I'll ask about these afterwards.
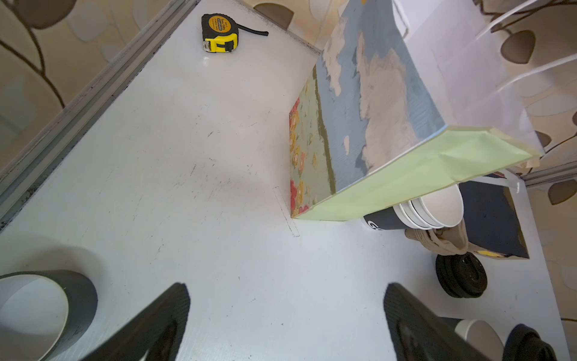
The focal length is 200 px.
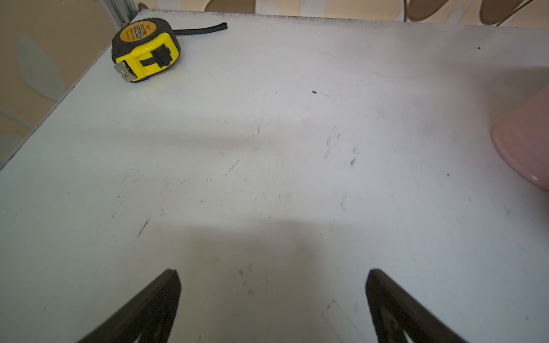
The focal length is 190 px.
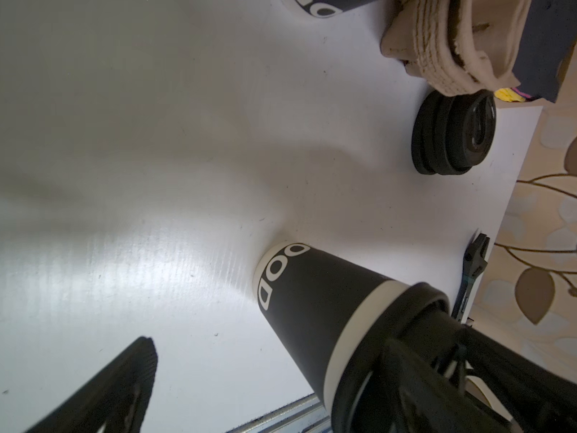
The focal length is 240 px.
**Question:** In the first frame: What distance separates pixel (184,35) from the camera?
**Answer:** Somewhere near 393 mm.

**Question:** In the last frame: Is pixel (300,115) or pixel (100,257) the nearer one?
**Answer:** Pixel (100,257) is nearer the lens.

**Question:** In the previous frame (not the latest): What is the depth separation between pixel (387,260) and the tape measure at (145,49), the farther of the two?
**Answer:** Looks like 73 mm.

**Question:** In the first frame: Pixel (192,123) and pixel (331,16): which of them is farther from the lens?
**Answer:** Pixel (331,16) is farther.

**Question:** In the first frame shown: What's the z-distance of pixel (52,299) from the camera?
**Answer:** Around 218 mm.

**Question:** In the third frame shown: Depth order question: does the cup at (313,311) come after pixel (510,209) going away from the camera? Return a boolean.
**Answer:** False

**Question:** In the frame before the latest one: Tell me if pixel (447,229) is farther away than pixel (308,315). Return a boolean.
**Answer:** True

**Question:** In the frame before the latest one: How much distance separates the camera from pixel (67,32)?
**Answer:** Roughly 275 mm from the viewpoint.

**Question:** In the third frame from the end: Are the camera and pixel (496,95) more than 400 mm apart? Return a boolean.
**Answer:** False

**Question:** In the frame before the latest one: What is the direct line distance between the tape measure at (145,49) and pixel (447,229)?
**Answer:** Roughly 325 mm in a straight line.

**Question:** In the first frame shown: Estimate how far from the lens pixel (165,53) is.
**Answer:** Close to 367 mm.

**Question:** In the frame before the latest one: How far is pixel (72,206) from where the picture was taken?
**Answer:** About 153 mm.

